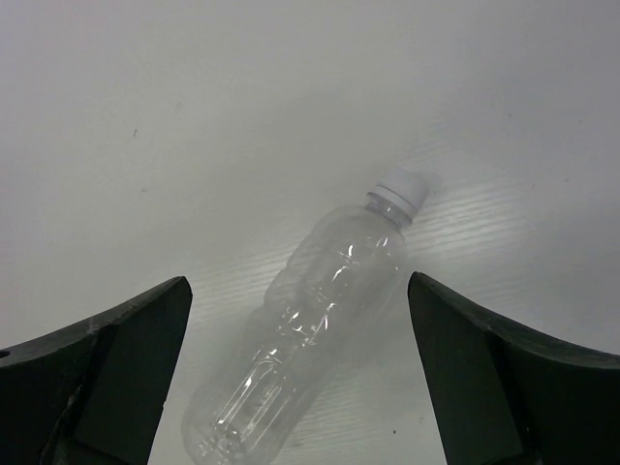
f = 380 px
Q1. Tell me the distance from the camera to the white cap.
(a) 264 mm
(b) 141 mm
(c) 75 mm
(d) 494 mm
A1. (a) 264 mm

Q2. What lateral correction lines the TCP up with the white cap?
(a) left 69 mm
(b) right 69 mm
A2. (b) right 69 mm

